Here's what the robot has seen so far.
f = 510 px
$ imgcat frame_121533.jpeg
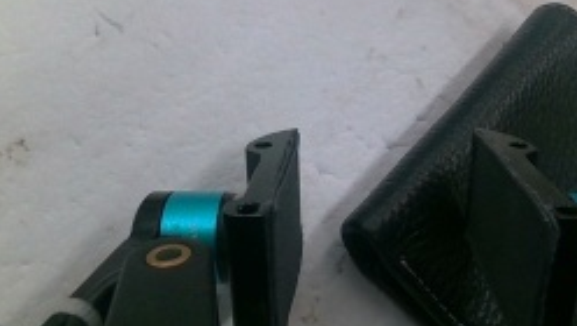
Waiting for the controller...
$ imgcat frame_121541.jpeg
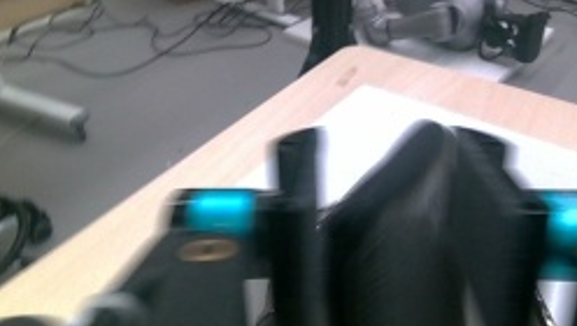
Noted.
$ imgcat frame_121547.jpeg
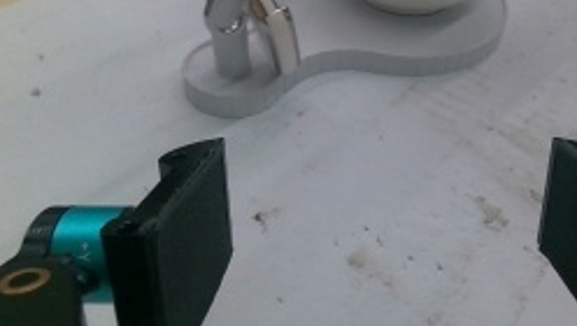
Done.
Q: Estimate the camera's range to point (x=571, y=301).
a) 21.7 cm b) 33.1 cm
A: a
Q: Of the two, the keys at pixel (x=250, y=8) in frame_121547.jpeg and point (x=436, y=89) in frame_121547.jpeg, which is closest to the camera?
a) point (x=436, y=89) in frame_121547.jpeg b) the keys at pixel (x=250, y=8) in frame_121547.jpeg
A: b
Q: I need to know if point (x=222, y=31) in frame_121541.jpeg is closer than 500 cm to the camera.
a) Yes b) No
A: a
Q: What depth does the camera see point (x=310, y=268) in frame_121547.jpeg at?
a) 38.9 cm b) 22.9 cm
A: b
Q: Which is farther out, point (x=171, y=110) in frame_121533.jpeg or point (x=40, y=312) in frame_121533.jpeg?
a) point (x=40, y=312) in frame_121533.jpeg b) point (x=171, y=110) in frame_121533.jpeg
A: b
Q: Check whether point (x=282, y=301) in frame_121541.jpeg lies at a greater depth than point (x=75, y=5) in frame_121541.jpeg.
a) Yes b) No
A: b
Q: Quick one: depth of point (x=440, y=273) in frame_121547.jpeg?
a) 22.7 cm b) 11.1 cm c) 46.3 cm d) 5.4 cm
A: a
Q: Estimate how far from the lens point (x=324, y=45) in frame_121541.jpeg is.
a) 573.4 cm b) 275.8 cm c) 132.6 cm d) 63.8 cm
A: c
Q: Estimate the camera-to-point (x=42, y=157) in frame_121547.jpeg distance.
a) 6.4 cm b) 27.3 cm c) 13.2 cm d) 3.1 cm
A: b
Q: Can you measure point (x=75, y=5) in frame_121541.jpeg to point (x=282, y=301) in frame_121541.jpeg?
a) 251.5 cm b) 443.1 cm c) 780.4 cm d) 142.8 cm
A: a
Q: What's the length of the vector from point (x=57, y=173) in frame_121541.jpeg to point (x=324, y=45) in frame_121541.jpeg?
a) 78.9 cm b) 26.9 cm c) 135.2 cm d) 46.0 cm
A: a
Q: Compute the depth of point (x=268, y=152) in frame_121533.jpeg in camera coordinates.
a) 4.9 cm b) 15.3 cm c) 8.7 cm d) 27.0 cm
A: c
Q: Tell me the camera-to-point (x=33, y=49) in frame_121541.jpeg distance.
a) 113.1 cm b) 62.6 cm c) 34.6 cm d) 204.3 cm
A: d
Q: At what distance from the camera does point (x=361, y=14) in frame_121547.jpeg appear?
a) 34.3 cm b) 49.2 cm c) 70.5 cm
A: a
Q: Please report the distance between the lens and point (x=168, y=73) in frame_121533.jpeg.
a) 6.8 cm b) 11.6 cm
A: b
